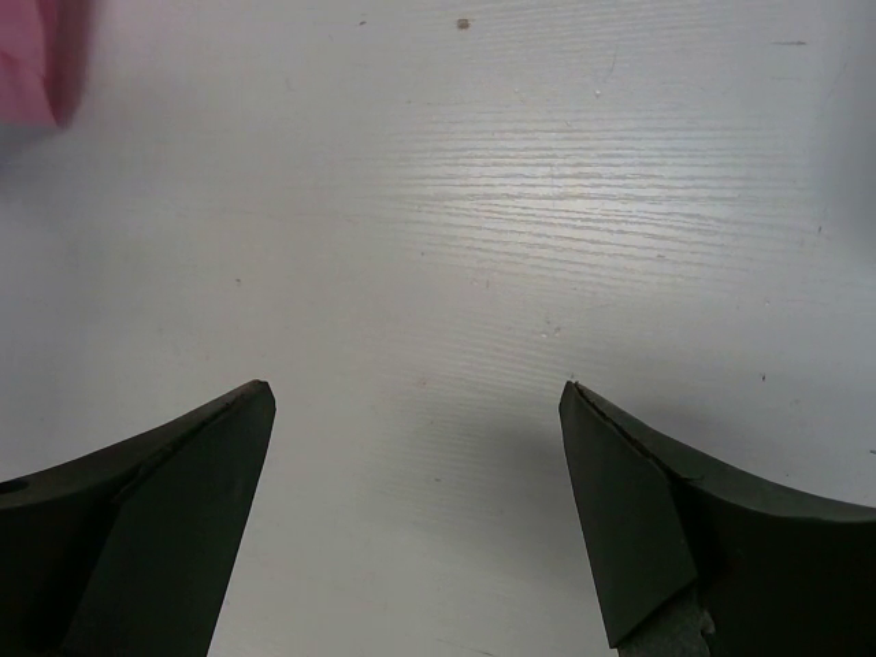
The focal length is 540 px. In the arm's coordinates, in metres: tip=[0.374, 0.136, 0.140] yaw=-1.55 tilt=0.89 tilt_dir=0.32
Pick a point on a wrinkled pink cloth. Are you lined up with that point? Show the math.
Wrinkled pink cloth: at (44, 33)
Where the gripper would land if it went straight down: (512, 358)
Error right in the picture ~ -0.287 m
Error up in the picture ~ 0.191 m
Picture right, in the arm's axes = (cos(yaw), sin(yaw)) = (cos(-1.55), sin(-1.55)) = (0.021, -1.000)
Picture up, in the arm's axes = (-sin(yaw), cos(yaw)) = (1.000, 0.021)
Move = error right * picture right + error up * picture up = -0.287 * (0.021, -1.000) + 0.191 * (1.000, 0.021) = (0.185, 0.291) m
Goal = tip + move = (0.374, 0.136) + (0.185, 0.291) = (0.559, 0.427) m
Distance to move = sqrt(0.185**2 + 0.291**2) = 0.345 m
Lined up (within 0.02 m)? 0.345 >= 0.02, so no
